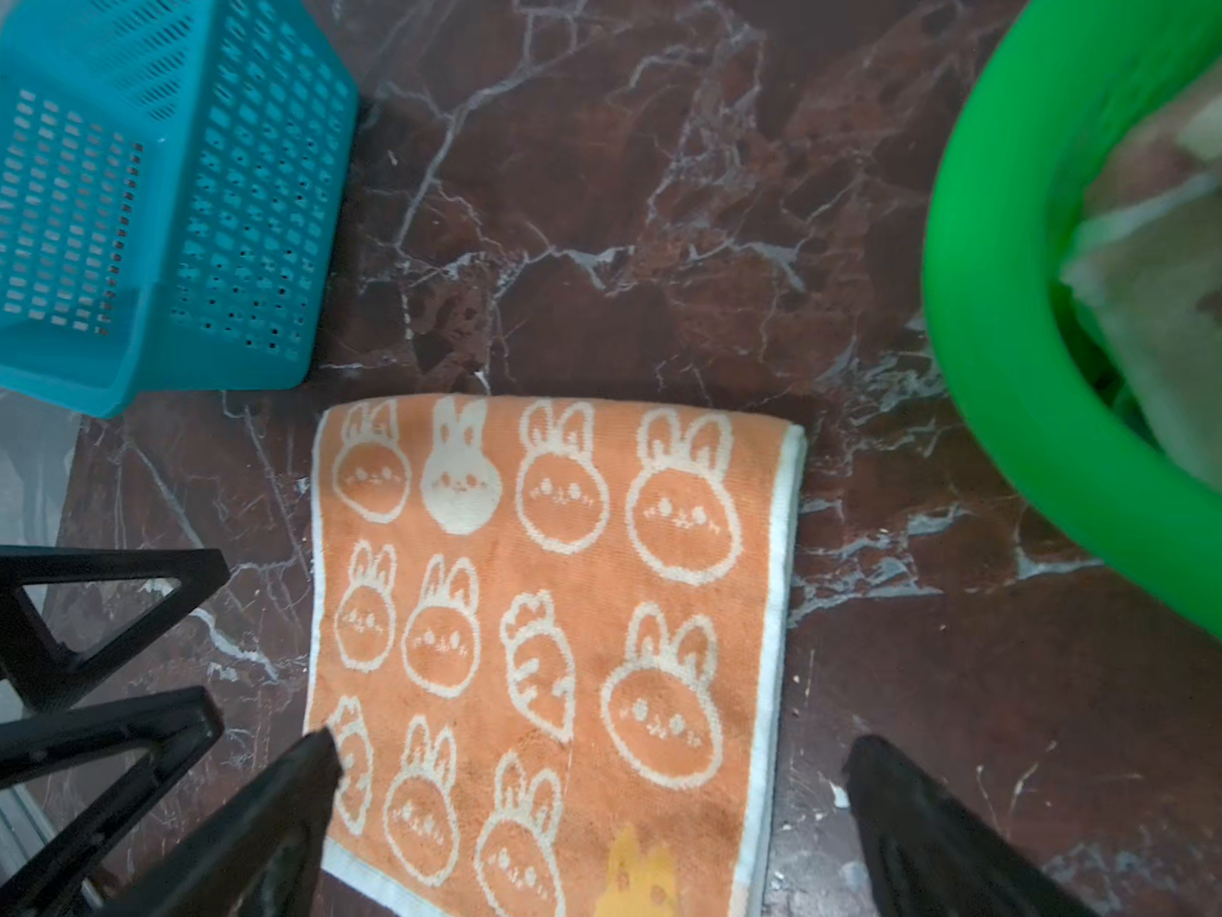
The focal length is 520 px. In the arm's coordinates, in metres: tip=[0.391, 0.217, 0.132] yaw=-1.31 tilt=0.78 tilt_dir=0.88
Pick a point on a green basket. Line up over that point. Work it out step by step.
Green basket: pixel (1089, 65)
Where the gripper would land: (730, 646)
Error right in the picture: about 0.088 m
Error up in the picture: about 0.113 m
Picture right, in the arm's axes = (cos(yaw), sin(yaw)) = (cos(-1.31), sin(-1.31)) = (0.258, -0.966)
Picture up, in the arm's axes = (-sin(yaw), cos(yaw)) = (0.966, 0.258)
Move = error right * picture right + error up * picture up = 0.088 * (0.258, -0.966) + 0.113 * (0.966, 0.258) = (0.132, -0.056) m
New position = tip + move = (0.391, 0.217) + (0.132, -0.056) = (0.523, 0.161) m
Distance to move = sqrt(0.132^2 + (-0.056)^2) = 0.143 m
Lined up before the move (within 0.02 m)? 0.143 >= 0.02, so no
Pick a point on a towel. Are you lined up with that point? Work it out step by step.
Towel: pixel (554, 549)
Where the gripper would land: (730, 646)
Error right in the picture: about -0.077 m
Error up in the picture: about 0.033 m
Picture right, in the arm's axes = (cos(yaw), sin(yaw)) = (cos(-1.31), sin(-1.31)) = (0.258, -0.966)
Picture up, in the arm's axes = (-sin(yaw), cos(yaw)) = (0.966, 0.258)
Move = error right * picture right + error up * picture up = -0.077 * (0.258, -0.966) + 0.033 * (0.966, 0.258) = (0.012, 0.083) m
New position = tip + move = (0.391, 0.217) + (0.012, 0.083) = (0.403, 0.300) m
Distance to move = sqrt(0.012^2 + 0.083^2) = 0.084 m
Lined up (within 0.02 m)? 0.084 >= 0.02, so no
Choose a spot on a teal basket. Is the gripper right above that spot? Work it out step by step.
Teal basket: pixel (198, 215)
Where the gripper would land: (730, 646)
Error right in the picture: about -0.231 m
Error up in the picture: about 0.186 m
Picture right, in the arm's axes = (cos(yaw), sin(yaw)) = (cos(-1.31), sin(-1.31)) = (0.258, -0.966)
Picture up, in the arm's axes = (-sin(yaw), cos(yaw)) = (0.966, 0.258)
Move = error right * picture right + error up * picture up = -0.231 * (0.258, -0.966) + 0.186 * (0.966, 0.258) = (0.120, 0.271) m
New position = tip + move = (0.391, 0.217) + (0.120, 0.271) = (0.511, 0.488) m
Distance to move = sqrt(0.120^2 + 0.271^2) = 0.296 m
Lined up (within 0.02 m)? 0.296 >= 0.02, so no
